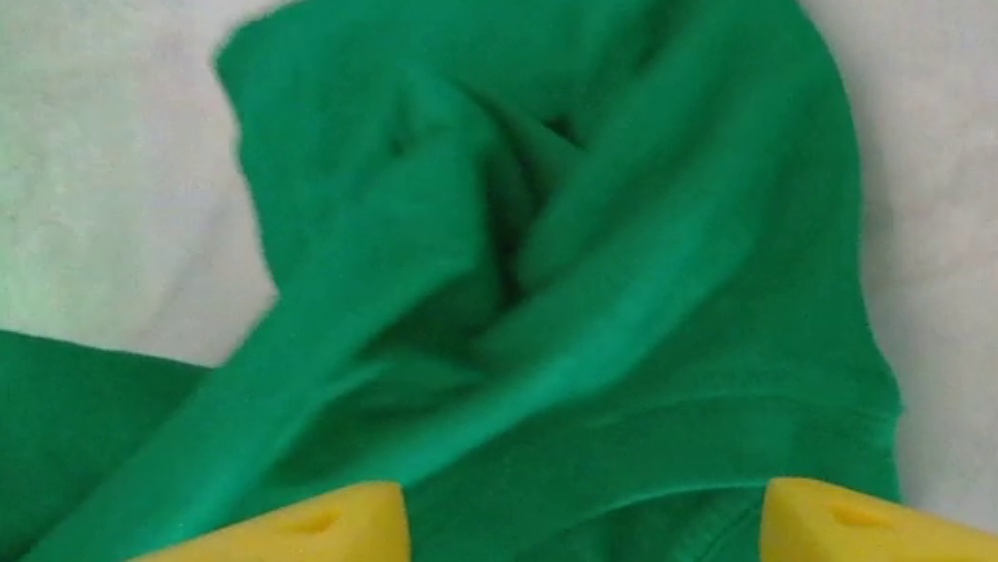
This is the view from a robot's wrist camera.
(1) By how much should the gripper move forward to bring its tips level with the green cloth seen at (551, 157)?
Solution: Roughly 0.091 meters.
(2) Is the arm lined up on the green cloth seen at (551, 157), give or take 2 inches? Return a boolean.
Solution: True
